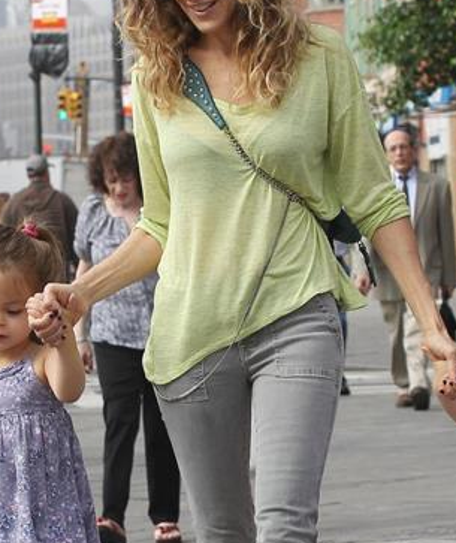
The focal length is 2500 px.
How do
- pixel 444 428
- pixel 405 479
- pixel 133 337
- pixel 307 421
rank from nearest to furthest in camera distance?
pixel 307 421, pixel 133 337, pixel 405 479, pixel 444 428

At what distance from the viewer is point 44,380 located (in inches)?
219

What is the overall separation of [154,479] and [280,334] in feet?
18.8

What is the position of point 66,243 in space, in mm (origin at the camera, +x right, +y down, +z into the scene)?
(-1068, -187, 16554)

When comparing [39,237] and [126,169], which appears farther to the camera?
[126,169]

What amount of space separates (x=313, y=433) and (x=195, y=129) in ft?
2.29

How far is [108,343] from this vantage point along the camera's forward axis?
1072cm

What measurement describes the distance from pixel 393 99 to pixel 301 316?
4241 centimetres

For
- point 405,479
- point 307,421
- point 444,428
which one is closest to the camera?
point 307,421

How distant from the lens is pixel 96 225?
1110 centimetres

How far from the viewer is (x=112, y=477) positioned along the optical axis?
35.2ft

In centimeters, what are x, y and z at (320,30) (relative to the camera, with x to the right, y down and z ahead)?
(20, -52, 544)

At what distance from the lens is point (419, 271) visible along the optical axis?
5.39 meters

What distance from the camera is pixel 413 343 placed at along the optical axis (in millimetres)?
17204

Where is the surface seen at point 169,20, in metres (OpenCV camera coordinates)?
(-0.13, -0.55, 5.48)

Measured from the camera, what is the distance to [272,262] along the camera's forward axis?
17.3ft

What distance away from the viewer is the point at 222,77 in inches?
212

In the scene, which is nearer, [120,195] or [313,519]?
[313,519]

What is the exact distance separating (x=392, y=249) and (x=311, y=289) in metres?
0.25

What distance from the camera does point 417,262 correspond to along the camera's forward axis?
5.40 meters

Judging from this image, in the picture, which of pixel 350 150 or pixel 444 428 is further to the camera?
pixel 444 428

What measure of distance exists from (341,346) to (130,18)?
857 millimetres

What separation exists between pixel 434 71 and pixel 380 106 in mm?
6544
